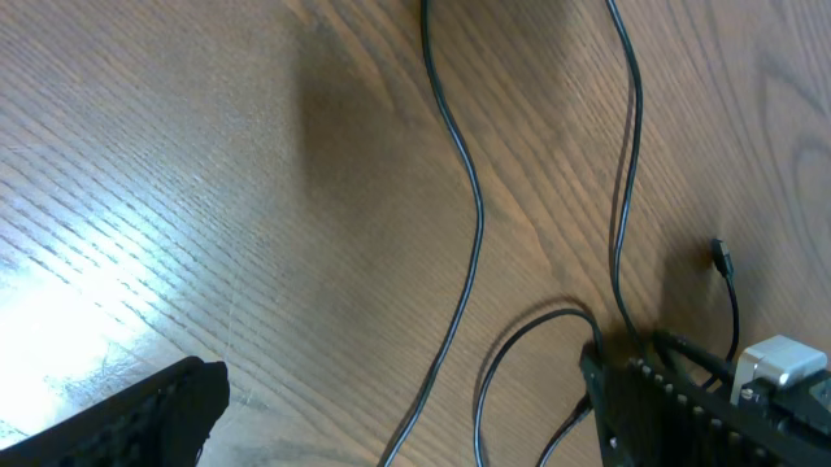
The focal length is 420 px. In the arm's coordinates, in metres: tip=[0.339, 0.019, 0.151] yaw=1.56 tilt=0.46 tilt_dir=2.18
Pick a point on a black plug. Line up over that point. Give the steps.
Black plug: at (719, 251)
Spot straight below the gripper: (310, 241)
Error right in the picture ≈ 0.342 m
Error up in the picture ≈ -0.029 m
Picture right, in the arm's axes = (cos(yaw), sin(yaw)) = (cos(1.56), sin(1.56)) = (0.011, 1.000)
Picture up, in the arm's axes = (-sin(yaw), cos(yaw)) = (-1.000, 0.011)
Move = error right * picture right + error up * picture up = 0.342 * (0.011, 1.000) + (-0.029) * (-1.000, 0.011) = (0.033, 0.342) m
New position = tip + move = (0.339, 0.019) + (0.033, 0.342) = (0.372, 0.361) m
Distance to move = sqrt(0.033^2 + 0.342^2) = 0.344 m
Lined up to begin with (within 0.02 m)? 0.344 >= 0.02, so no
